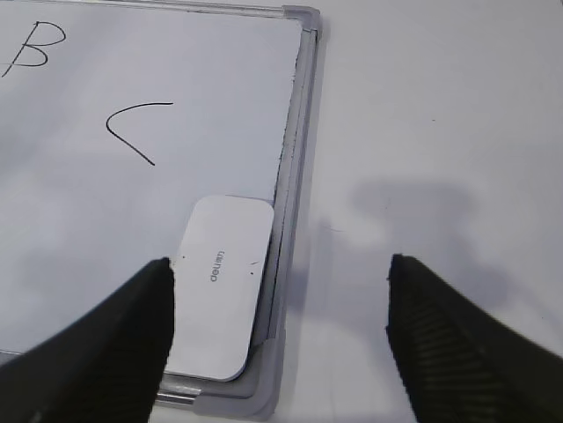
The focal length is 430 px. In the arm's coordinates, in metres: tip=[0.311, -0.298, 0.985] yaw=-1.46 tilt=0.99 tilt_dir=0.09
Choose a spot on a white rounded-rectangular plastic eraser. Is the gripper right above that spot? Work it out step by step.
White rounded-rectangular plastic eraser: at (220, 286)
Where the gripper would land: (265, 392)
Offset right in the image ~ -0.031 m
Offset up in the image ~ 0.063 m
Image right, in the arm's axes = (cos(yaw), sin(yaw)) = (cos(-1.46), sin(-1.46)) = (0.111, -0.994)
Image up, in the arm's axes = (-sin(yaw), cos(yaw)) = (0.994, 0.111)
Move = offset right * image right + offset up * image up = -0.031 * (0.111, -0.994) + 0.063 * (0.994, 0.111) = (0.059, 0.038) m
Goal = tip + move = (0.311, -0.298) + (0.059, 0.038) = (0.370, -0.260) m
Length of the move = sqrt(0.059**2 + 0.038**2) = 0.070 m
Lined up (within 0.02 m)? 0.070 >= 0.02, so no
